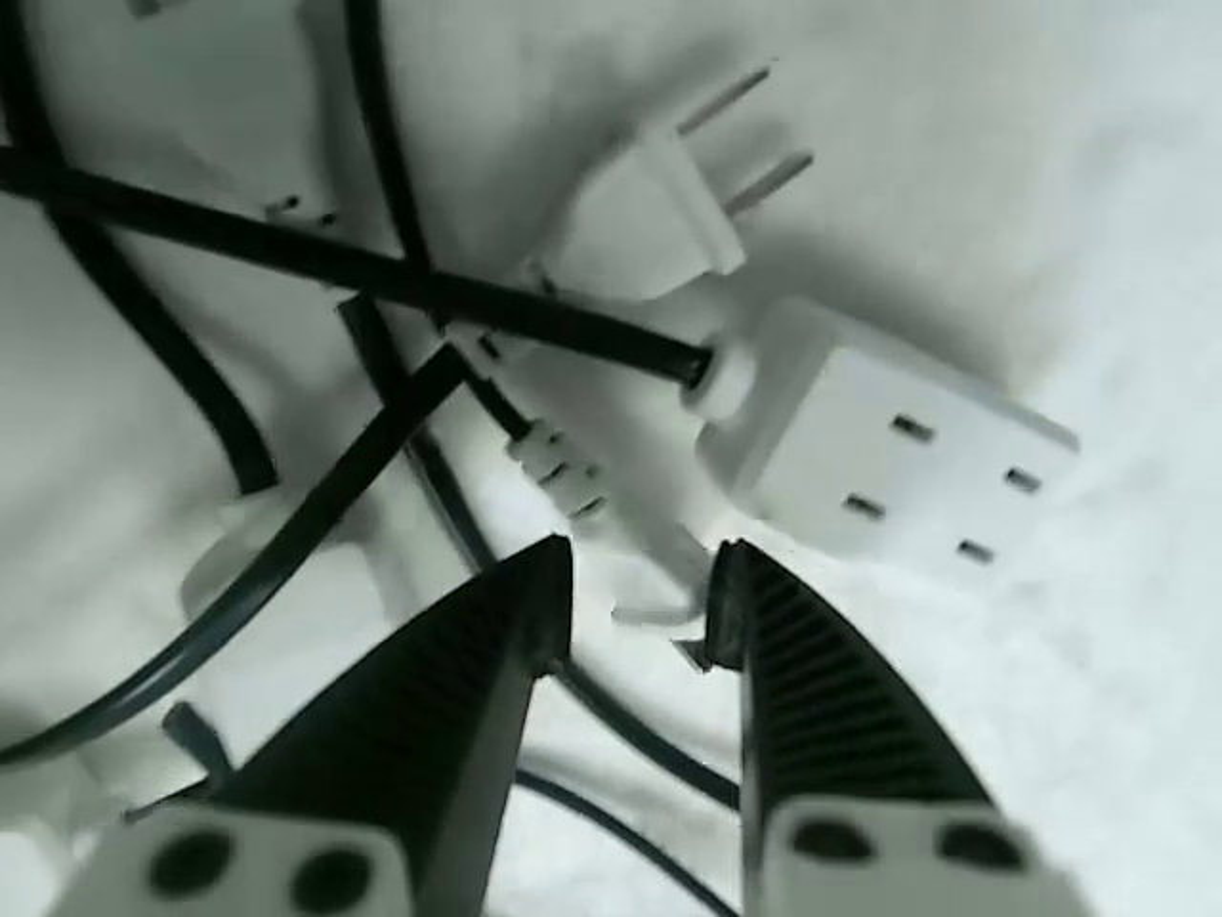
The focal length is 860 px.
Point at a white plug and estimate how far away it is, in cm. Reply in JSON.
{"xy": [850, 440], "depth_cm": 12.1}
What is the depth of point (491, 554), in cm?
14.1
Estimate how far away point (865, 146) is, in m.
0.125
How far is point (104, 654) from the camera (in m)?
0.141
